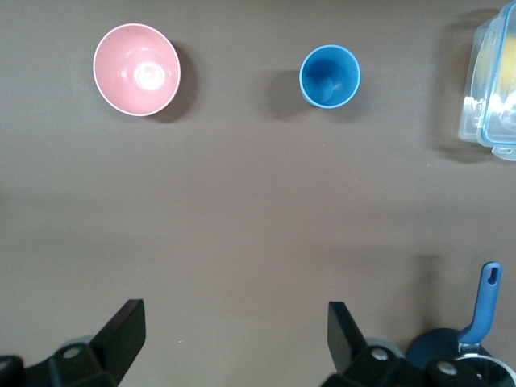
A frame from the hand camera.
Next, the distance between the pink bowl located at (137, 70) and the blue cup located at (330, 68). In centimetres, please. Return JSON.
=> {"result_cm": 31.8}
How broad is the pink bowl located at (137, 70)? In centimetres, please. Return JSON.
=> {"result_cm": 13.3}
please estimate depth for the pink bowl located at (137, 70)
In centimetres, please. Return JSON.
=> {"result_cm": 51.8}
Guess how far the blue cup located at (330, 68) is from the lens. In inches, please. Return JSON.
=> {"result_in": 19.2}
